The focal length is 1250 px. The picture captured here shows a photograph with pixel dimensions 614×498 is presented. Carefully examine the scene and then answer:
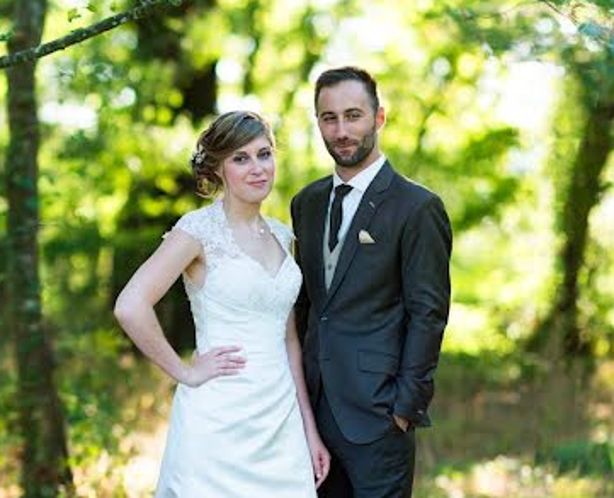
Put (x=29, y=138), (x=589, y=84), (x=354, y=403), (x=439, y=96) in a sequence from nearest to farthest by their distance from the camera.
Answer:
1. (x=354, y=403)
2. (x=29, y=138)
3. (x=589, y=84)
4. (x=439, y=96)

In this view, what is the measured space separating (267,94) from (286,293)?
1015 cm

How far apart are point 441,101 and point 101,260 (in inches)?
155

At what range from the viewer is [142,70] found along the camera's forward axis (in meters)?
9.74

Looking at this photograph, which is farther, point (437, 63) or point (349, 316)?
point (437, 63)

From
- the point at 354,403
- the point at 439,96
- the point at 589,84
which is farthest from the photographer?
the point at 439,96

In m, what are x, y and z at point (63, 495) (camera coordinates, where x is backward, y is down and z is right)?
(-7.09, 1.38, -1.35)

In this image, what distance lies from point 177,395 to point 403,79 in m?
8.84

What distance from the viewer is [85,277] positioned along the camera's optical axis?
10.8 m

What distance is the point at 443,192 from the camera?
13331 mm

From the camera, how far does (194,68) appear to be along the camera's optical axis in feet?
34.8

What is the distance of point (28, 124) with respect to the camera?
7.09 metres

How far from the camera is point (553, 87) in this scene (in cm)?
1206

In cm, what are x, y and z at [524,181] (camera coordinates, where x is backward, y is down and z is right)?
(-1362, -75, 238)

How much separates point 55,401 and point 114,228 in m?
3.29

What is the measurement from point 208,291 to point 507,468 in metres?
4.34

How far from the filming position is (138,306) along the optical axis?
14.0 feet

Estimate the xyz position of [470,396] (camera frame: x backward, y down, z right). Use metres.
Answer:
(-10.29, 1.23, 1.35)

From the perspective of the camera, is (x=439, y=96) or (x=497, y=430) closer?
(x=497, y=430)

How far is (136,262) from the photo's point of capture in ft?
31.6

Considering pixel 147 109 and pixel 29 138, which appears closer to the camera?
pixel 29 138

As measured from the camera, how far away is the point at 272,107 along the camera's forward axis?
558 inches

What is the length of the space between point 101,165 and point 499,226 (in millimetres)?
6366
